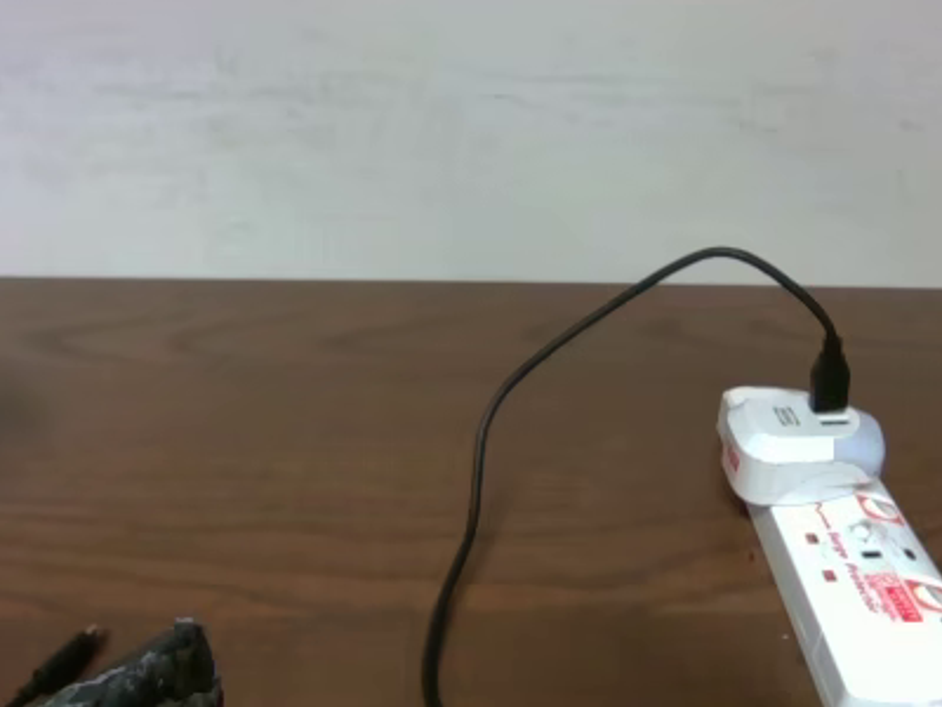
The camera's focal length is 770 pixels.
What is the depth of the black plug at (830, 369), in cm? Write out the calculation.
Real size ≈ 3.4 cm
Edges: (830, 335), (830, 411)
Apparent size = 411 - 335 = 76 px
Depth = focal length · real size / apparent size = 770 · 3.4 / 76 = 34.4 cm
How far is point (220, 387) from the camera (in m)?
0.466
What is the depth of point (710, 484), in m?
0.397
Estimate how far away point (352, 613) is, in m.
0.317
